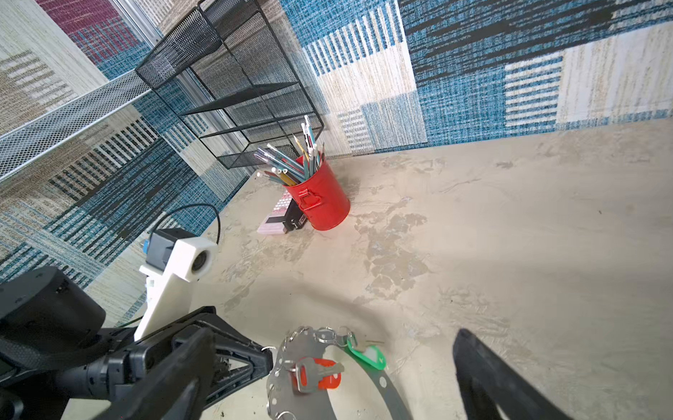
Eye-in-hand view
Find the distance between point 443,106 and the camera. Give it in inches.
18.5
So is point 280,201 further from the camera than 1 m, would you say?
no
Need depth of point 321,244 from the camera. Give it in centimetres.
45.7
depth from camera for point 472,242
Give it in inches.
13.1
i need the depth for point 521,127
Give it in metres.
0.435
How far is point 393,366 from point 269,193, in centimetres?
53.3
